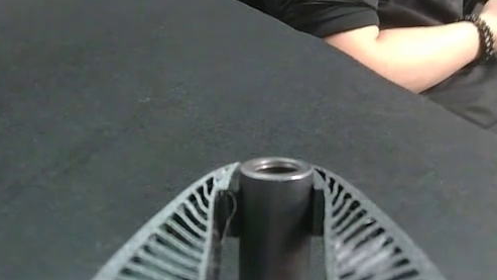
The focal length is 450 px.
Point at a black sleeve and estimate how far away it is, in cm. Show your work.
Position in the image: (272, 234)
Endpoints: (238, 235), (312, 234)
Apparent size = √((312 − 238)² + (235 − 234)²) = 74 px
Actual size ≈ 2.0 cm
Distance from the camera = focal length × actual size ÷ apparent size = 450 × 2.0 ÷ 74 = 12.2 cm
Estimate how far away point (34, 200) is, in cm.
23.4
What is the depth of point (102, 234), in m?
0.23
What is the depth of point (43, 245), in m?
0.22
